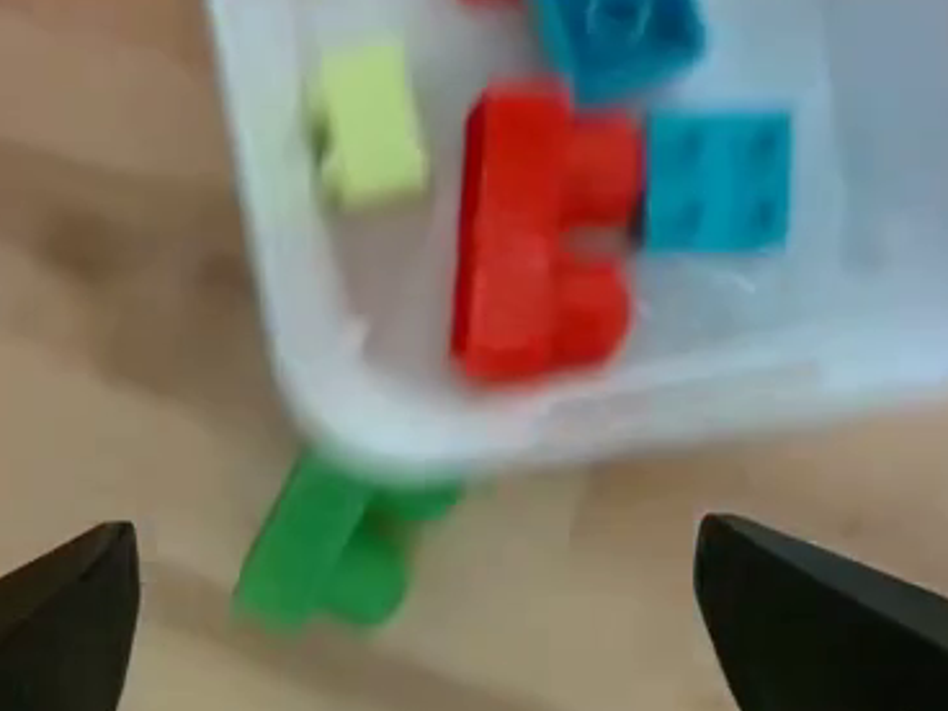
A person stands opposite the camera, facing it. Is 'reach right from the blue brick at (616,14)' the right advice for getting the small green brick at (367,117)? yes
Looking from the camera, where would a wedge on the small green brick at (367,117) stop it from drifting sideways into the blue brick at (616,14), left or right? right
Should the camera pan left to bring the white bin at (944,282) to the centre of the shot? no
